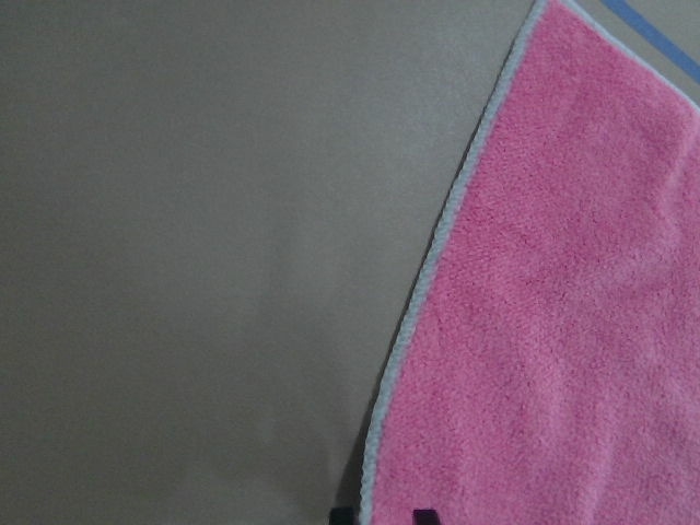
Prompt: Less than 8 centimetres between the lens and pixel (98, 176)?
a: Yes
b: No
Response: b

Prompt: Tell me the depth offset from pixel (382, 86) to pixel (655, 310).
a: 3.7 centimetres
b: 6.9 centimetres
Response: a

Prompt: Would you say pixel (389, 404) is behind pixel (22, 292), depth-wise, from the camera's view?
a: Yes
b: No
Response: a

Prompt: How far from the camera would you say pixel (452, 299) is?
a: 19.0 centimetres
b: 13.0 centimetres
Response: a

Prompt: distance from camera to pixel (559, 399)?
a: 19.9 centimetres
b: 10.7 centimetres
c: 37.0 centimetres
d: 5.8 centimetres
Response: a

